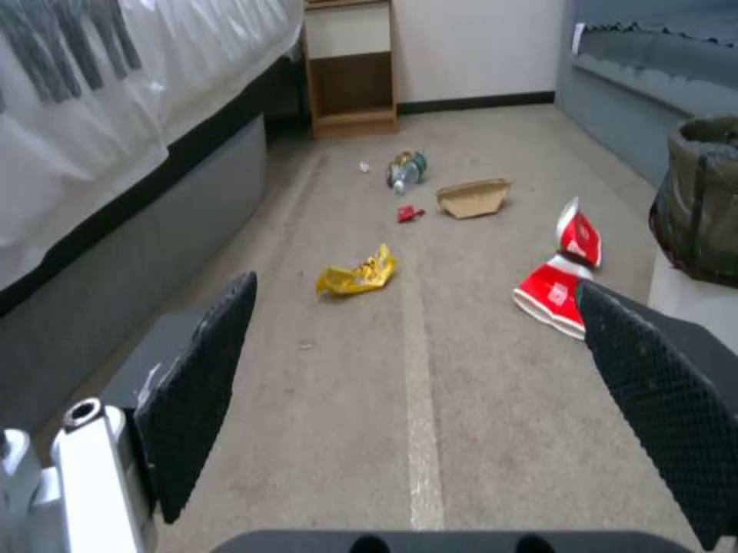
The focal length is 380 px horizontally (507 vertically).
Question: How much distance separates the camera from pixel (138, 69) in mm? Leave out the unit.
Answer: 620

Question: what depth is pixel (535, 396) at
Report lengths in mm. Leave out the unit.
Answer: 546

Question: Is it pixel (410, 493) or pixel (195, 194) that's farther from the camera?
Answer: pixel (195, 194)

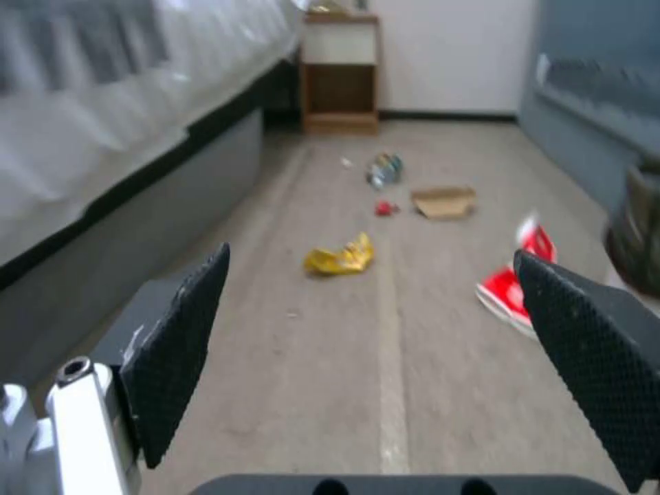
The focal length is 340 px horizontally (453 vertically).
Question: How much distance separates the camera from pixel (291, 163) in mm? Leave out the unit.
Answer: 1397

Question: what depth is pixel (244, 243) at
Report lengths in mm. Leave out the unit.
Answer: 893

Question: Is it pixel (240, 436) or pixel (335, 119) that's farther from the camera?
Answer: pixel (335, 119)

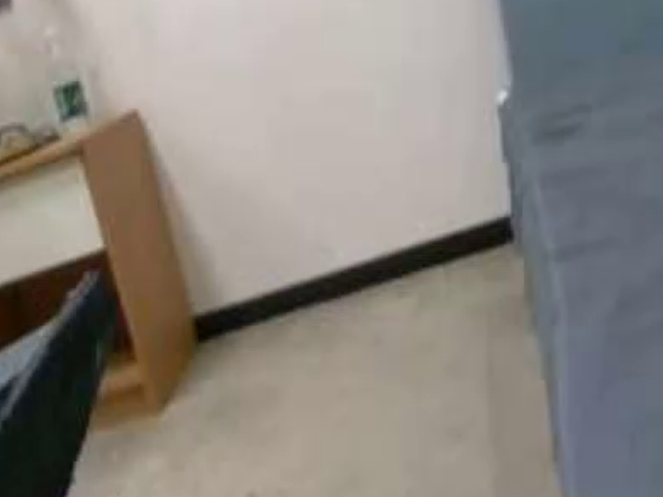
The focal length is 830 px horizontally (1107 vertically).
Question: How much distance separates the camera from pixel (567, 472) in mm? Leave out the unit.
Answer: 461

Question: what depth is pixel (482, 241) at
Report lengths in mm. Leave out the unit.
Answer: 1827

Question: Is it pixel (85, 43) or pixel (297, 450) that's farther from the camera?
Answer: pixel (85, 43)

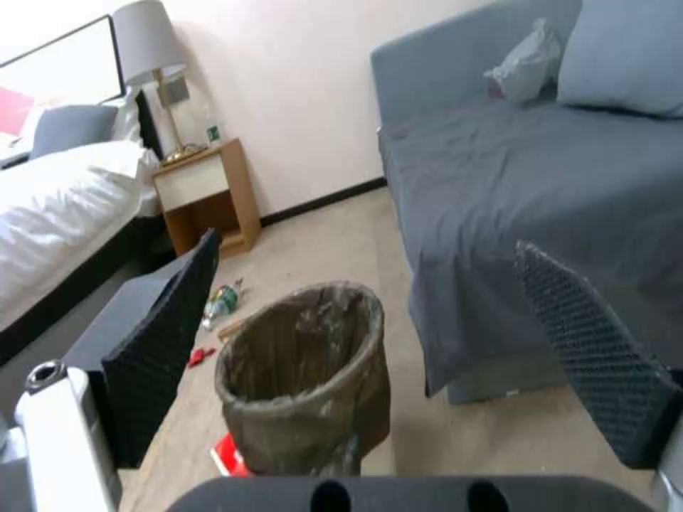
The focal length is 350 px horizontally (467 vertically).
Question: How much distance separates the camera from pixel (99, 21) in mm? Leave out the unit.
Answer: 1767

Question: what depth is pixel (113, 237) at
Report lengths in mm. Leave out the unit.
Answer: 1458

Question: Is it pixel (193, 148) or pixel (273, 360) that's farther from the camera?
Answer: pixel (193, 148)

